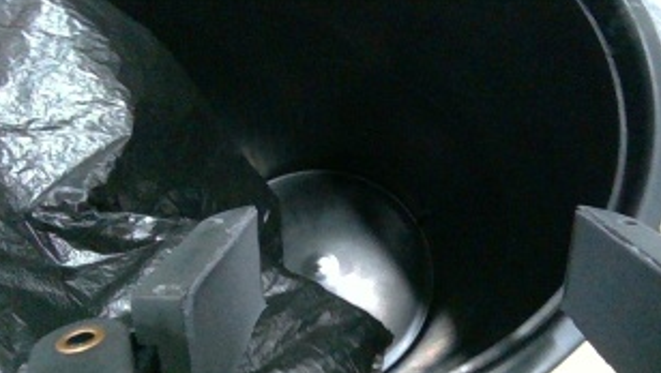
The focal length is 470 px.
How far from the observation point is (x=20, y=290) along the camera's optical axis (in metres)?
0.143

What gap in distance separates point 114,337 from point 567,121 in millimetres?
197

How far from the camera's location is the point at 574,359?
1.167 ft

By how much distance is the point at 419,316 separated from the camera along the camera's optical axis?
1.194 ft

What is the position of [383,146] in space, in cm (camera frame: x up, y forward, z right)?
(3.0, 35.9, 4.1)

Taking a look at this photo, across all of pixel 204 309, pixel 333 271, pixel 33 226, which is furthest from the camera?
pixel 333 271

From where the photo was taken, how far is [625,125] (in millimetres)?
162

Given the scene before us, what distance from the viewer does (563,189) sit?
0.656ft

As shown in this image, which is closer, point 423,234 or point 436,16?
point 436,16

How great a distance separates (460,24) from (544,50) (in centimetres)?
5.2

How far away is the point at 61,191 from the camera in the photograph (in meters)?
0.152

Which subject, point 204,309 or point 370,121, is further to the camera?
point 370,121

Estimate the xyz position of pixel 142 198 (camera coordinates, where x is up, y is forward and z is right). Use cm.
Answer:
(-0.4, 16.9, -6.5)

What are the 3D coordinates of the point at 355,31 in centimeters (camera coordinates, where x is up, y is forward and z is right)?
(9.3, 28.3, 1.6)

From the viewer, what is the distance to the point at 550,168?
212 millimetres

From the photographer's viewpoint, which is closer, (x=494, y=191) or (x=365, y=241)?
(x=494, y=191)

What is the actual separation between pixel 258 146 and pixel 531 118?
21.5 centimetres

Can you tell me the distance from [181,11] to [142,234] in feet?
0.507

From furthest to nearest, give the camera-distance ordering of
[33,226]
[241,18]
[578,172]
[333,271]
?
[333,271] → [241,18] → [578,172] → [33,226]

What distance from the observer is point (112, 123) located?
167mm

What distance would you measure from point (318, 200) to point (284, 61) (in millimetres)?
138

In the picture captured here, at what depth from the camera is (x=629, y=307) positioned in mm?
75

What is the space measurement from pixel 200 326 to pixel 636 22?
181 millimetres
